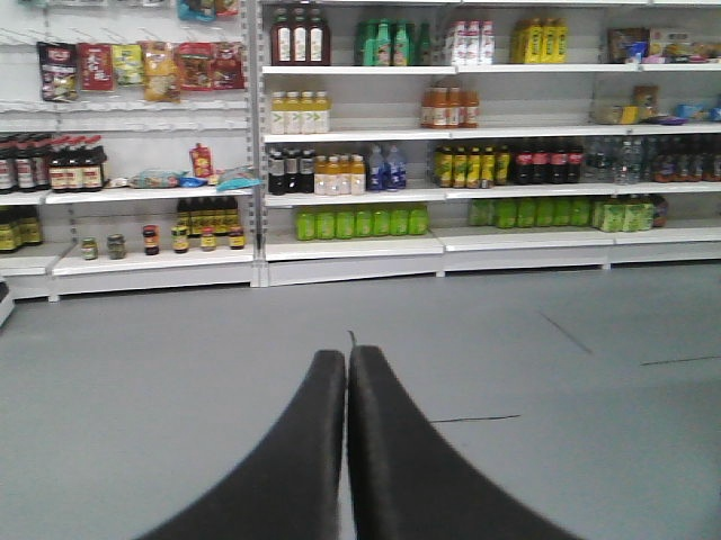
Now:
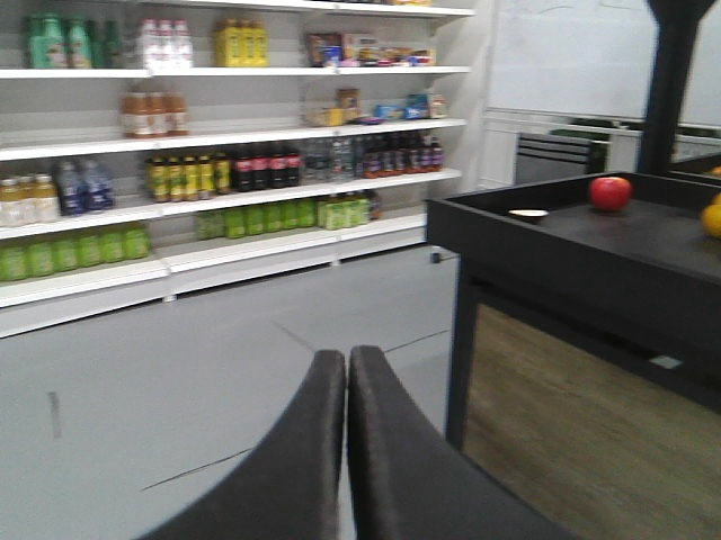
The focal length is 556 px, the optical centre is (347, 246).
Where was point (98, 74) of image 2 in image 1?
[413, 71]
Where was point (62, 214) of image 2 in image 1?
[366, 189]
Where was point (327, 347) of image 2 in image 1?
[595, 344]
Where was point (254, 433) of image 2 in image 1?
[521, 403]
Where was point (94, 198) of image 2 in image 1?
[392, 178]
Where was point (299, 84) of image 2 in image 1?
[592, 81]
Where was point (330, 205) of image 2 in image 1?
[609, 206]
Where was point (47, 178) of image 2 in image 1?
[360, 158]
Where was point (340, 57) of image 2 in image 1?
[645, 53]
